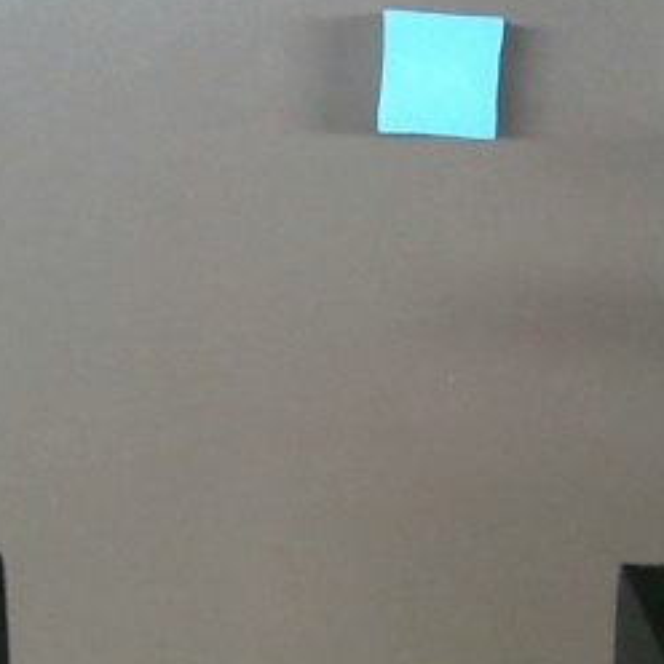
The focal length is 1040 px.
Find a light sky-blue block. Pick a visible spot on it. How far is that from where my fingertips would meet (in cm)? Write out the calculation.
Where the fingertips would meet: at (312, 623), depth ≈ 16.4 cm
Light sky-blue block: at (437, 57), depth ≈ 51.1 cm
Forward = object depth - fingertip depth = 51.1 - 16.4 = 34.7 cm
Right of the fingertips ≈ 4.0 cm
Down from the fingertips ≈ -14.8 cm
Straight-line distance = √(forward² + right² + down²) = √(34.7² + 4.0² + (-14.8)²) = 37.9 cm
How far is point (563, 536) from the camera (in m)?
0.627
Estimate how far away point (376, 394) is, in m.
0.610
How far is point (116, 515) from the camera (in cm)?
62.8
